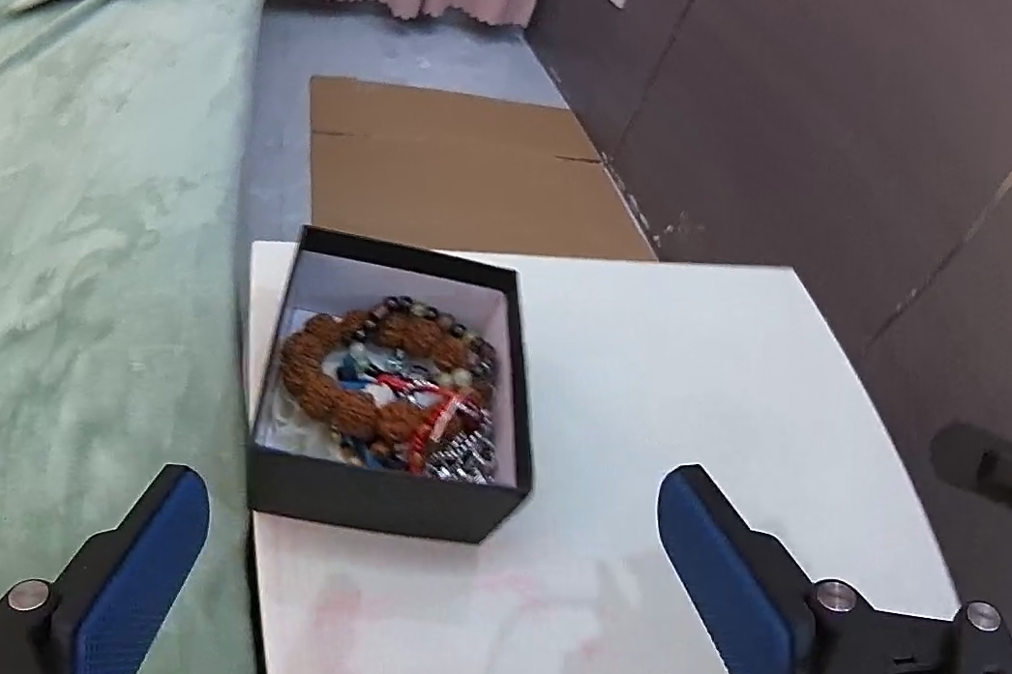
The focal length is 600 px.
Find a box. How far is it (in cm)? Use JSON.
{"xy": [341, 274], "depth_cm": 28.1}
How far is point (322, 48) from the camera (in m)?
1.400
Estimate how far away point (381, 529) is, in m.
0.234
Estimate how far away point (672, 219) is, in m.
1.105
